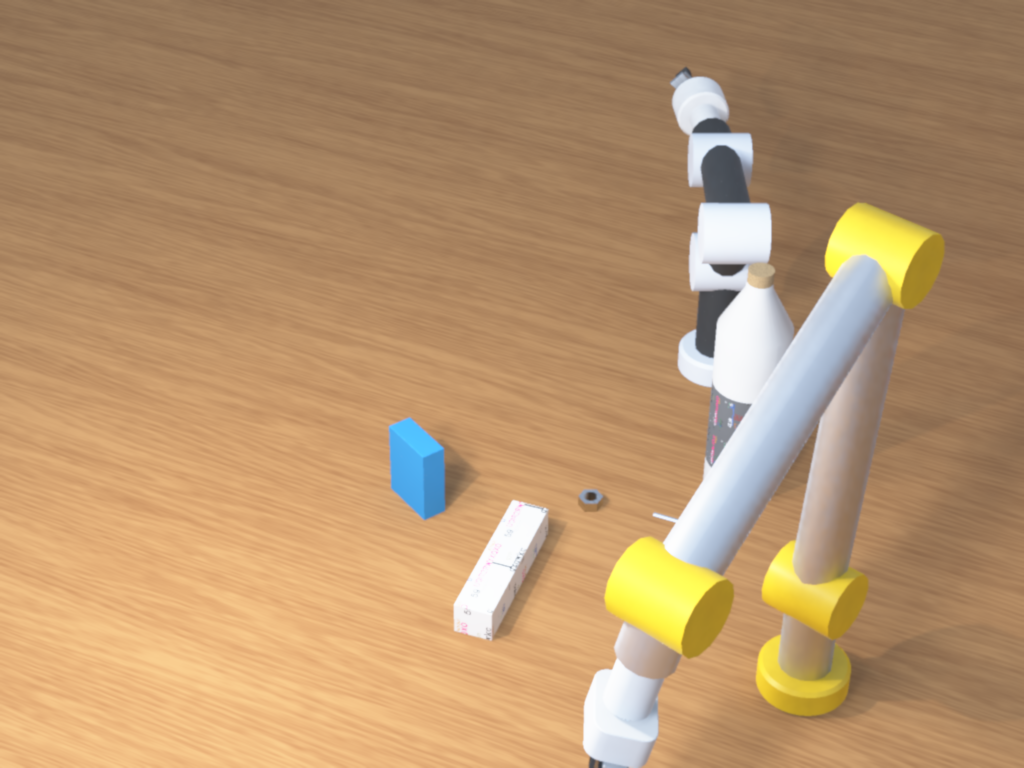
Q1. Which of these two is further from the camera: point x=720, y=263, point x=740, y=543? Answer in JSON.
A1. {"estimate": "point x=720, y=263"}

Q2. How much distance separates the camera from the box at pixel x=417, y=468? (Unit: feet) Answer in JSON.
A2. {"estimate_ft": 7.5}

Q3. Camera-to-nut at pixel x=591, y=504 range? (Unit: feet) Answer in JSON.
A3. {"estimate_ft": 7.7}

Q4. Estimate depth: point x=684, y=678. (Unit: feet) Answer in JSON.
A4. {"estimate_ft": 7.0}

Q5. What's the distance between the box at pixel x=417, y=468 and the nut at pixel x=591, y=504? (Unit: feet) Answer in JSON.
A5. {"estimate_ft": 0.7}

